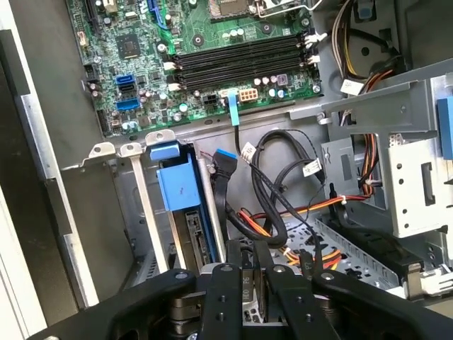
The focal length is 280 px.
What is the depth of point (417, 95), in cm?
18.4
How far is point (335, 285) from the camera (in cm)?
10.2
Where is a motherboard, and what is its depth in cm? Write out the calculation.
Pixel: (168, 63)
Endpoints: (84, 68), (304, 47)
Size in the image = √((304 - 84)² + (68 - 47)²) = 221 px
True size ≈ 23.0 cm
Distance from the camera = focal length × true size / size in the image = 280 × 23.0 / 221 = 29.1 cm
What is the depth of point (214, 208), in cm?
18.2
